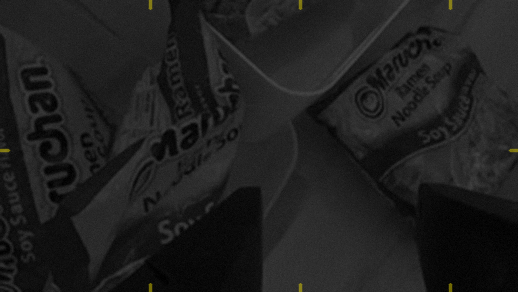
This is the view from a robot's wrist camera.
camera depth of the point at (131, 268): 24 centimeters
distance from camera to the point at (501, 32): 47 centimeters
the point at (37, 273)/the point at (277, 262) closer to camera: The point at (37, 273)
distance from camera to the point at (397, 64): 38 centimeters
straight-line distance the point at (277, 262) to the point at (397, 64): 14 centimeters
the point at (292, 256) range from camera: 35 centimeters
